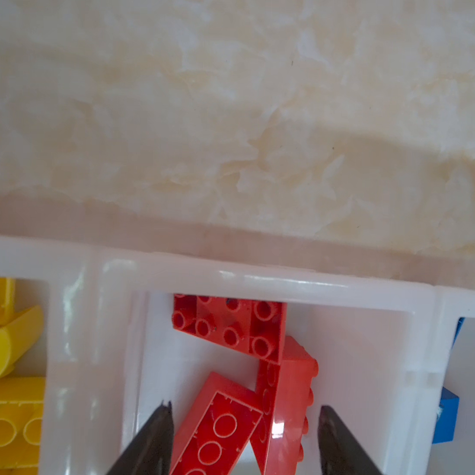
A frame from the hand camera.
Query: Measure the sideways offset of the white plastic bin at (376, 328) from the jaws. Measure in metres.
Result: 0.058 to the right
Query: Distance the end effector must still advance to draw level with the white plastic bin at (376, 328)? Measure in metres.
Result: 0.036
